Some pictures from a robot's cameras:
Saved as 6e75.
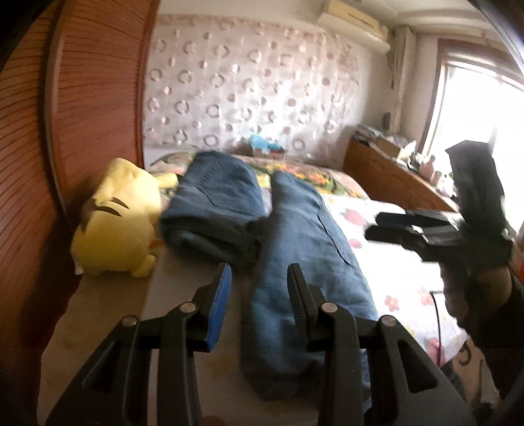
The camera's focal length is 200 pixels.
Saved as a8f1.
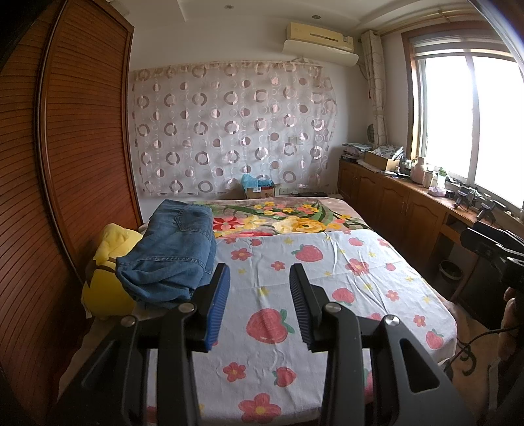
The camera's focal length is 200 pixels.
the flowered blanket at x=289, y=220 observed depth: 1.3 meters
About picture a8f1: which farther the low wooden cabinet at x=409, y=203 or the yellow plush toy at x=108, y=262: the low wooden cabinet
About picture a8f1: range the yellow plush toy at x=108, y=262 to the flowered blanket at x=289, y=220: 1.1 meters
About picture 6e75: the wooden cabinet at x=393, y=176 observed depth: 1.5 meters
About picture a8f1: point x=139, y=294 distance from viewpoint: 0.3 meters
